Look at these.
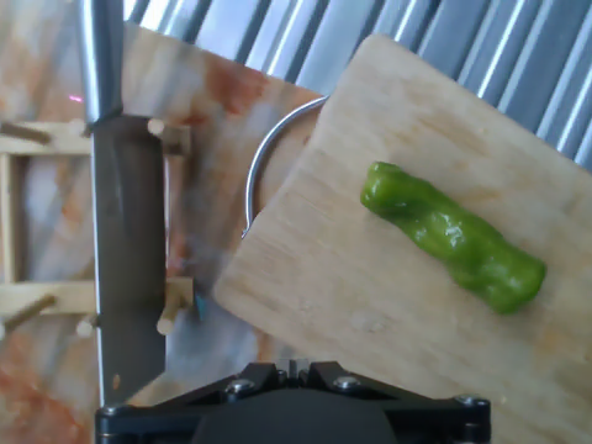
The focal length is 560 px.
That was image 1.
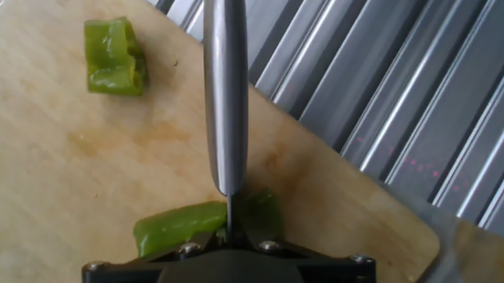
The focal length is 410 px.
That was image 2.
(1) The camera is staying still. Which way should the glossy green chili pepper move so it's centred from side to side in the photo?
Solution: right
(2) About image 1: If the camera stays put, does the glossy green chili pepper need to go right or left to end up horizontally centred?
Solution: left
